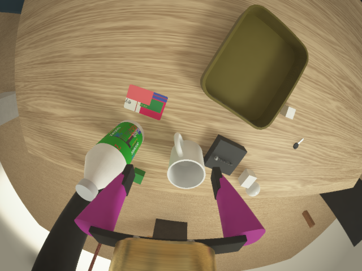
Operator: How far off is the bottle @ column 109, row 157 from whoever took this picture?
Robot: 0.194 m.
Operator: How far away does the mug @ column 186, row 169 sit from the point where this was shot?
Robot: 0.344 m.
Operator: What's the camera depth reading for the tray @ column 256, row 67?
Robot: 0.254 m.
Operator: Report the depth value at the bolt @ column 223, row 160.
Robot: 0.309 m.
